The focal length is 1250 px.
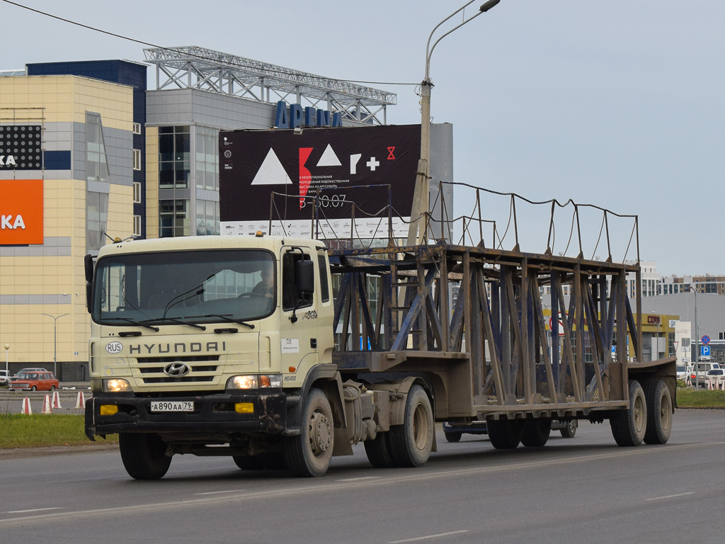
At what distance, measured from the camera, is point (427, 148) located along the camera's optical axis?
25.0m

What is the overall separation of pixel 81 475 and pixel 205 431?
11.9 ft

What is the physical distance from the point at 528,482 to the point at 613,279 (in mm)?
10105

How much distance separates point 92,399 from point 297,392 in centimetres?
244

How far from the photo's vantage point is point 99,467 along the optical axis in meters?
19.3

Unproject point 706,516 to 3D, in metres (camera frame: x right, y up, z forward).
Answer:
(3.11, -2.20, 11.33)

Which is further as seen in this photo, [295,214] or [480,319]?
[295,214]

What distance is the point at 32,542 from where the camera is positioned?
31.0 ft

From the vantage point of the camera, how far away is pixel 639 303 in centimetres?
2355

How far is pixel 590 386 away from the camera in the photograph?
22.4 metres

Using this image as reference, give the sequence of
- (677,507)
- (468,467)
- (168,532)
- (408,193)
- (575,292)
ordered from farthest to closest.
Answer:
(408,193) → (575,292) → (468,467) → (677,507) → (168,532)

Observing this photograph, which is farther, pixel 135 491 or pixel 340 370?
pixel 340 370

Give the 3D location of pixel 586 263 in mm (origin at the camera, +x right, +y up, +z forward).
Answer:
(4046, 147, 22614)

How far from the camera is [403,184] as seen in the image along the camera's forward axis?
38952 mm

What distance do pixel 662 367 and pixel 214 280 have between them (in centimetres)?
1241

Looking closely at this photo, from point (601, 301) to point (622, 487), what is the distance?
9778 mm

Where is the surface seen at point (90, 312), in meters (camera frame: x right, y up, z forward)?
(-3.27, -0.48, 14.98)

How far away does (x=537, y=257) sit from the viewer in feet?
68.3

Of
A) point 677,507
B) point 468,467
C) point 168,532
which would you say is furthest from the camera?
point 468,467

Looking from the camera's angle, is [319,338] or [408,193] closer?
[319,338]

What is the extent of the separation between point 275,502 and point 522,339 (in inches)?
349

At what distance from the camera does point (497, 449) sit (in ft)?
75.8

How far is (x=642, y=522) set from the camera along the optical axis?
1081cm
